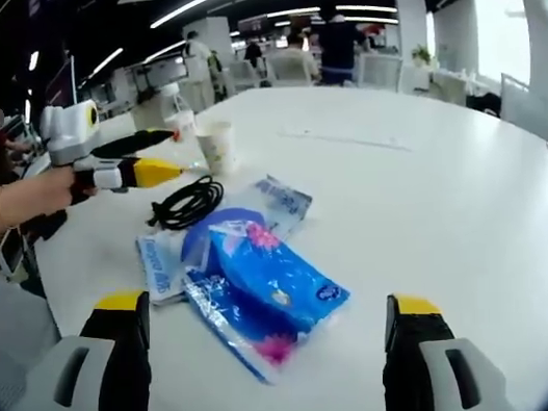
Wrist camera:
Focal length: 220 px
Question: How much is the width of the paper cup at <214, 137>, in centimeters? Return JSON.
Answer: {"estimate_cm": 5.9}

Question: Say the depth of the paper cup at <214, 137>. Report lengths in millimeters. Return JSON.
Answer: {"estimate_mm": 342}

